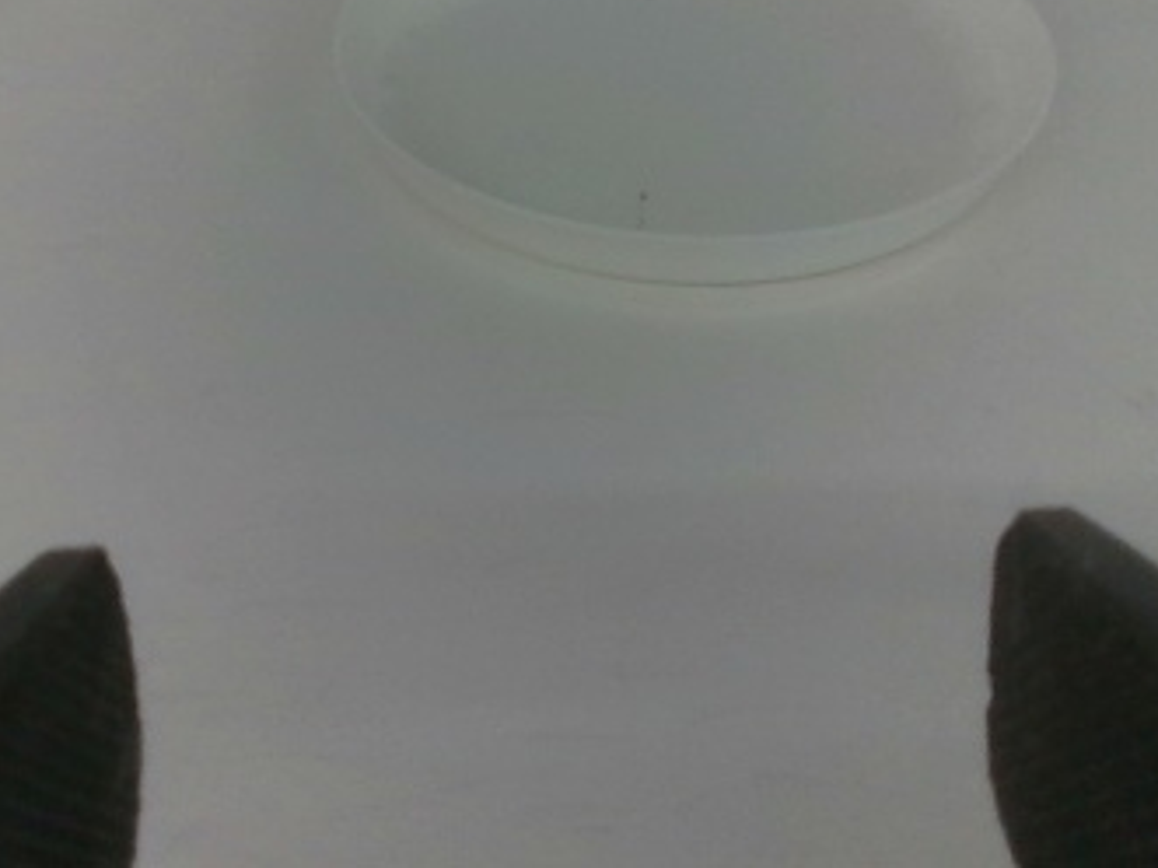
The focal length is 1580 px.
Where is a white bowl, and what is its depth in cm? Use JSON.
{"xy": [701, 82], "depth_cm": 42.0}
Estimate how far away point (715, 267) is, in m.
0.346
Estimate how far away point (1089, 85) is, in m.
0.422
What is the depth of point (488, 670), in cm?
26.9
